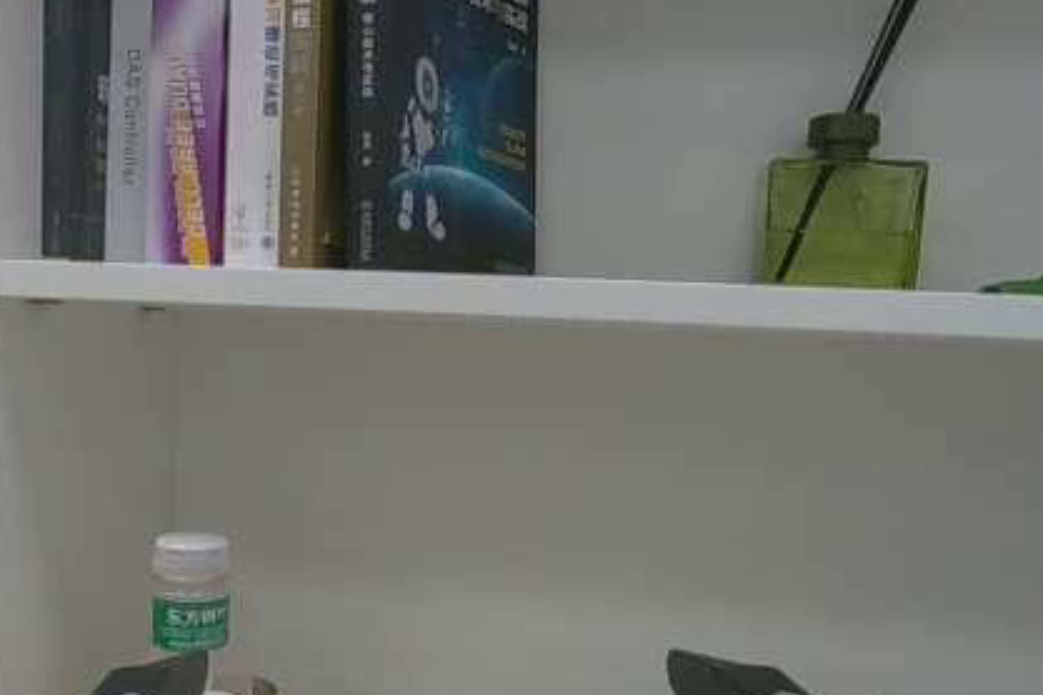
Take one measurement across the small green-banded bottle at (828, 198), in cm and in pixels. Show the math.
Actual span ≈ 8.8 cm
Edges: (769, 194), (924, 205)
Span in pixels = √((924 − 769)² + (205 − 194)²) = 155 px
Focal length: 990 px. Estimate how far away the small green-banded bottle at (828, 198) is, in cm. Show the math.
Distance from the camera = focal length × actual span ÷ span in pixels = 990 × 8.8 ÷ 155 = 56.2 cm
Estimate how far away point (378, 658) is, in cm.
71.6
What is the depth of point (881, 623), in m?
0.65
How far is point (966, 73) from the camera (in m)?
0.60
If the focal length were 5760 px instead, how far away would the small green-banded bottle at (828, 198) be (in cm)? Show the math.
Distance from the camera = focal length × actual span ÷ span in pixels = 5760 × 8.8 ÷ 155 = 327.0 cm
